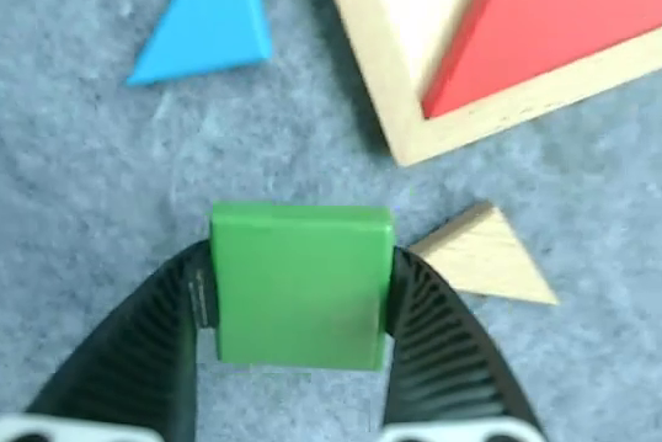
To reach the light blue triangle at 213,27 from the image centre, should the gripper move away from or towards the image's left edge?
towards
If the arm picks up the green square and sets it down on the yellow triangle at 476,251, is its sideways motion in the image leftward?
no
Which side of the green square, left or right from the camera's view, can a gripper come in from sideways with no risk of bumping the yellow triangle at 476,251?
left
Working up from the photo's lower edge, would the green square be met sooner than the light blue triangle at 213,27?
yes
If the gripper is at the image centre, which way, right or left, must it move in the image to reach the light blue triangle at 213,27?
left
